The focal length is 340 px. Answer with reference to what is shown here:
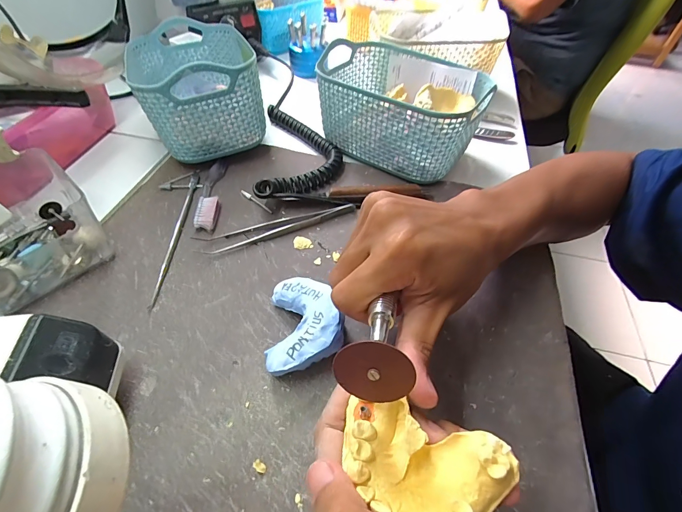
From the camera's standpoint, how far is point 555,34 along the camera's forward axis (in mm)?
922

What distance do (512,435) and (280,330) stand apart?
162mm

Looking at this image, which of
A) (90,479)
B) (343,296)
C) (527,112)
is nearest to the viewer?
(90,479)

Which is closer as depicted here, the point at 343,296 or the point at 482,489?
the point at 482,489

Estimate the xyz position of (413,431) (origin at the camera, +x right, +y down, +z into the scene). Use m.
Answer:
(0.032, 0.077, 0.150)

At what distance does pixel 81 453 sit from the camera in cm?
9.0

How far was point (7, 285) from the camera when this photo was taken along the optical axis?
24.2 centimetres

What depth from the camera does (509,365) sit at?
240 mm

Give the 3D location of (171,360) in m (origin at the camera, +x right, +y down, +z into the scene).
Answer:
(-0.115, 0.071, 0.232)

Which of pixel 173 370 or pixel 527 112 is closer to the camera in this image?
pixel 173 370

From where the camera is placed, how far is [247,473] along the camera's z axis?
7.59 inches

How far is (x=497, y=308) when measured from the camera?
0.878 feet

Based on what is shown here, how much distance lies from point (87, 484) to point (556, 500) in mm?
224

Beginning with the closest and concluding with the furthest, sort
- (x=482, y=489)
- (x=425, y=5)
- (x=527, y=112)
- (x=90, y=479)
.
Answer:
(x=90, y=479), (x=482, y=489), (x=425, y=5), (x=527, y=112)

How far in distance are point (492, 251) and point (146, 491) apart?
0.789 ft

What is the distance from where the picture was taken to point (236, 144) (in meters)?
0.349

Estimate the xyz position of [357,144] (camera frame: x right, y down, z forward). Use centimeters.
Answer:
(1.7, -11.7, 36.1)

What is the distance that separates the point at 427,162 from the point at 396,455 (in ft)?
0.855

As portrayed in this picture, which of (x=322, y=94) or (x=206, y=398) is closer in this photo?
(x=206, y=398)

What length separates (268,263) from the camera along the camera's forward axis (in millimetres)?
287

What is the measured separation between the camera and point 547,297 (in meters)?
0.279

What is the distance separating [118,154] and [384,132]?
12.09 inches

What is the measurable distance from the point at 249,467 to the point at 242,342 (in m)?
0.077
